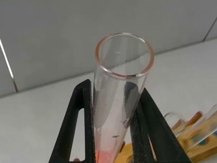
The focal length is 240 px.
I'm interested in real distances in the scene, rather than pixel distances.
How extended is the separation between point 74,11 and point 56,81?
0.489 ft

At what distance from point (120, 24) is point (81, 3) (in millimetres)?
83

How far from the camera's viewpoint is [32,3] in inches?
11.24

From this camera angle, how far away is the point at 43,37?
33.3 cm

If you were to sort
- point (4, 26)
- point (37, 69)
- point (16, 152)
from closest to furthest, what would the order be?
point (4, 26), point (16, 152), point (37, 69)

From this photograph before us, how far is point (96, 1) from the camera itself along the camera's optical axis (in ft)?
1.063

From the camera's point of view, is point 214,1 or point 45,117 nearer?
point 45,117

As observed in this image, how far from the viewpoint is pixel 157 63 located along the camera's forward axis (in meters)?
0.485

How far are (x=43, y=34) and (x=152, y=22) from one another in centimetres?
18.5

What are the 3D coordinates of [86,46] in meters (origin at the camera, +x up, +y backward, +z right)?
(0.056, -0.386, -0.037)

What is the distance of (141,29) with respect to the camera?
16.23 inches

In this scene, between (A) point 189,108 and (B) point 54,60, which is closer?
(B) point 54,60

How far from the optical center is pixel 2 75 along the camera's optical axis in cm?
35.7

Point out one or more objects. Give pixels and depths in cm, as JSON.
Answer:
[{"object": "single red tube", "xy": [118, 90], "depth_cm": 9.6}]

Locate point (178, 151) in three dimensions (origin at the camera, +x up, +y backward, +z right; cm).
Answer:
(-2.4, -8.3, 2.4)

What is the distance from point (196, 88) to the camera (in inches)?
17.93

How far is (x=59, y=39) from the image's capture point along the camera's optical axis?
0.348m

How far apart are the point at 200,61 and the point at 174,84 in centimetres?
8.9
